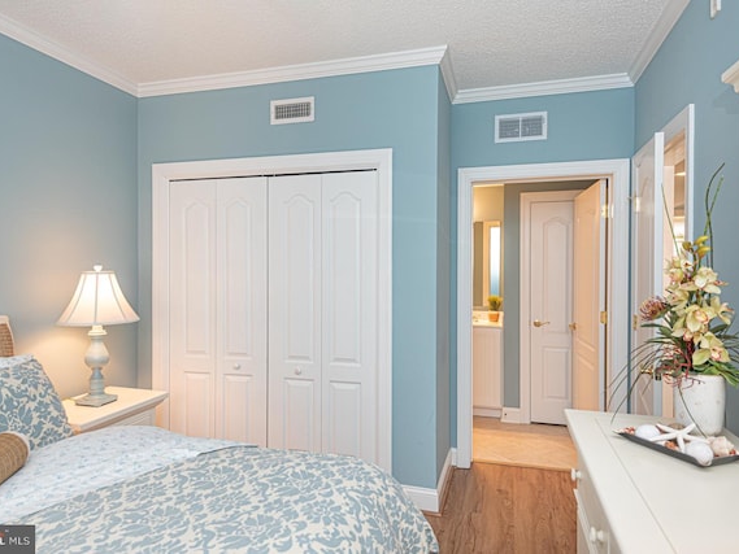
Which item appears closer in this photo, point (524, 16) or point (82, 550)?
point (82, 550)

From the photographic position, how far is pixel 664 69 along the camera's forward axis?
251 cm

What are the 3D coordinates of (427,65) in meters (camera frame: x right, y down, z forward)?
(0.33, -1.20, 2.78)

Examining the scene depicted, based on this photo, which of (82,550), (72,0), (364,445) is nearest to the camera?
(82,550)

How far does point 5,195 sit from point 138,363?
1.38 metres

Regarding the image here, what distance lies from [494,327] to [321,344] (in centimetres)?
230

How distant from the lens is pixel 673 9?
2258 millimetres

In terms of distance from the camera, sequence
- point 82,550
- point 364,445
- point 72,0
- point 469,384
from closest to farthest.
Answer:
1. point 82,550
2. point 72,0
3. point 364,445
4. point 469,384

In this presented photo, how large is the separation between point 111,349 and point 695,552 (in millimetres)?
3164

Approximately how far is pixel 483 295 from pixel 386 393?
2835mm

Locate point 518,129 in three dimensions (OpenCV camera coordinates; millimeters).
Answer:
(1010, -1001, 3323)

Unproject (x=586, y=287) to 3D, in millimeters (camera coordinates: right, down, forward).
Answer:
(1690, 82, 3839)

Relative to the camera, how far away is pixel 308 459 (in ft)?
5.70

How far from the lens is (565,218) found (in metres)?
4.47

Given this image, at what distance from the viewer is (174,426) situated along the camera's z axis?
3.30 m

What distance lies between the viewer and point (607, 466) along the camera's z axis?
4.28ft

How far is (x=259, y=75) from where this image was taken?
307cm

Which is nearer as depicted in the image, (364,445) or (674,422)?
(674,422)

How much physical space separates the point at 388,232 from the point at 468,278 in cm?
85

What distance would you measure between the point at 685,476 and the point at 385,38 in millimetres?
2372

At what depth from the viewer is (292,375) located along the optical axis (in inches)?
120

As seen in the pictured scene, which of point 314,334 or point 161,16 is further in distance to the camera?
point 314,334

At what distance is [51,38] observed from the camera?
103 inches
